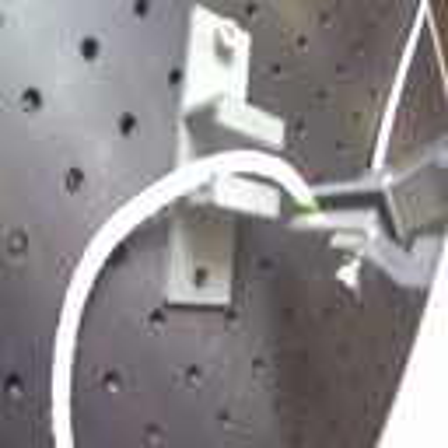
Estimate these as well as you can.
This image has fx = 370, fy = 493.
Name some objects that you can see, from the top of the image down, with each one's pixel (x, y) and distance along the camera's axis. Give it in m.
1. metal screw: [225, 36], 0.139 m
2. gray plastic bracket: [215, 113], 0.118 m

